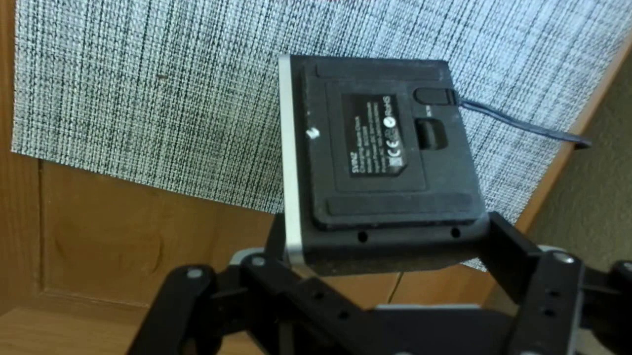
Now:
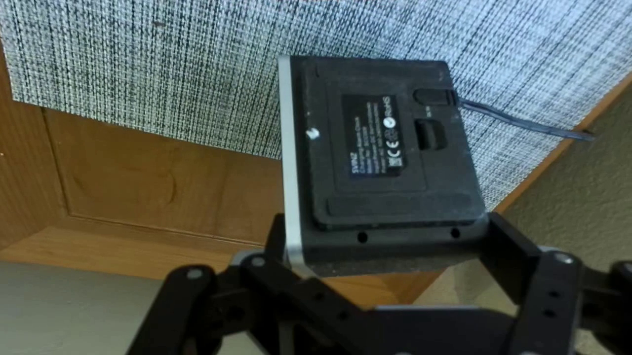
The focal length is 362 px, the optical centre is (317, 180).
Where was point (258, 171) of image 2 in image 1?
[247, 228]
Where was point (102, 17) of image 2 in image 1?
[112, 71]
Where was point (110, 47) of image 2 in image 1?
[115, 99]
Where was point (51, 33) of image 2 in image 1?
[62, 87]
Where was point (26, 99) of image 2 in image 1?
[24, 151]
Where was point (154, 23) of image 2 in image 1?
[157, 76]
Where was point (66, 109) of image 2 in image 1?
[61, 160]
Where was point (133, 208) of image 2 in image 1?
[112, 279]
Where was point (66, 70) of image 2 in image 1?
[69, 121]
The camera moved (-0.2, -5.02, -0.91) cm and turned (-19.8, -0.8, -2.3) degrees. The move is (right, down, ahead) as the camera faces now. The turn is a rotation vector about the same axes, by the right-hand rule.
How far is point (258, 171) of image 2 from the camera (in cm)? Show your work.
In image 1: (247, 228)
Lens distortion: small
With the camera's turn undone = (247, 228) rotated by (19.8, 0.8, 2.3) degrees = (252, 99)
Shift in y = 99 - 171 = -72 px
Pixels from centre = 99 - 180 = -81 px
Depth = (focal length * move down - pixels from centre * move ahead) / shift = (362 * (-5.02) - (-81) * (-0.91)) / (-72) = (-1817.24 - 73.71) / (-72) = -1890.95 / (-72) = 26.3 cm
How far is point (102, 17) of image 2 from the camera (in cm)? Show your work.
In image 1: (112, 71)
Lens distortion: small
With the camera's turn undone = (112, 71) rotated by (19.8, 0.8, 2.3) degrees = (88, -97)
Shift in y = -97 - 17 = -114 px
Pixels from centre = -97 - 180 = -277 px
Depth = (focal length * move down - pixels from centre * move ahead) / shift = (362 * (-5.02) - (-277) * (-0.91)) / (-114) = (-1817.24 - 252.07) / (-114) = -2069.31 / (-114) = 18.2 cm
